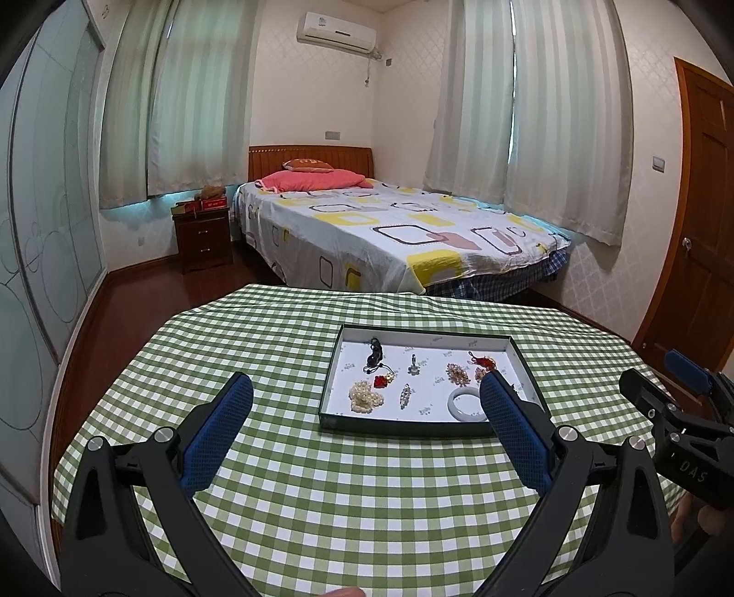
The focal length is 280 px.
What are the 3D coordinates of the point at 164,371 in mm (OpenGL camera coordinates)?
(-358, -132, -395)

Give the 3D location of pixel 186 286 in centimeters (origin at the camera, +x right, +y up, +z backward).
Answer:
(-130.1, 7.1, -173.3)

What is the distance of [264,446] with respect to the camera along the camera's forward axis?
0.31 meters

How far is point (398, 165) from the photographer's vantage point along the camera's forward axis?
2628 millimetres

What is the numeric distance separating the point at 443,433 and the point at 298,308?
1.319ft

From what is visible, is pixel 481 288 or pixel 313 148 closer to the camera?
pixel 481 288

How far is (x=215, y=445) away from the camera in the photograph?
77mm

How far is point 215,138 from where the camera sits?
1840mm

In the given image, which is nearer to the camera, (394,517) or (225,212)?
(394,517)

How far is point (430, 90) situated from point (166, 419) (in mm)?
2821

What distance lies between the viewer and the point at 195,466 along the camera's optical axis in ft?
0.20

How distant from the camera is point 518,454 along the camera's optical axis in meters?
0.07

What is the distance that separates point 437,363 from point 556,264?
140.0 cm

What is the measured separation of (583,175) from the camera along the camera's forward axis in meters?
1.24

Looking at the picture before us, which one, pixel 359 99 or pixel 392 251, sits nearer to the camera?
pixel 392 251

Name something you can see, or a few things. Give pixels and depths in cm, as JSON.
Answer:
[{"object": "small charm", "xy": [380, 380], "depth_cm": 42.9}]

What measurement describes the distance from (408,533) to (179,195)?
2589mm

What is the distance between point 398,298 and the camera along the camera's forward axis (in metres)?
0.70
